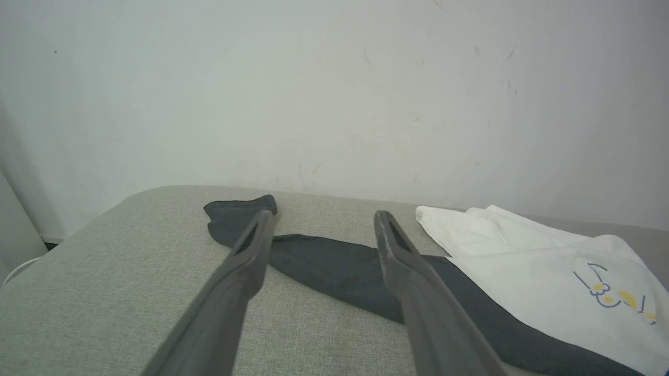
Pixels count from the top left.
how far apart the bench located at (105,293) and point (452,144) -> 0.601 m
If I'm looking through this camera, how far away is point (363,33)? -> 0.471 m
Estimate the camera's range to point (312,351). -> 0.204 m
